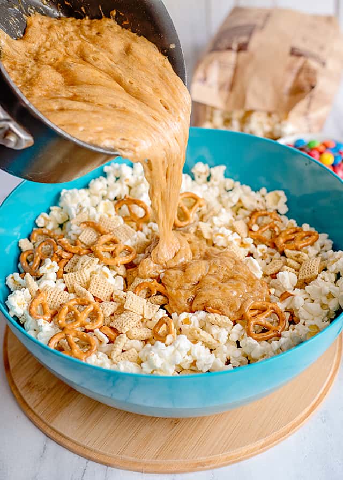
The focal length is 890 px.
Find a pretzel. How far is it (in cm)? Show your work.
Pixel: (73, 343)
Opposite edges: (51, 337), (96, 349)
Size in the image = √((96 - 51)² + (349 - 337)²) = 47 px
True size ≈ 4.2 cm
Depth = focal length · true size / size in the image = 890 · 4.2 / 47 = 79.5 cm
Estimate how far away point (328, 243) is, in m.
0.94
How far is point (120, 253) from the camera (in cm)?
93.5
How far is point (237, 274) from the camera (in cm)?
89.3
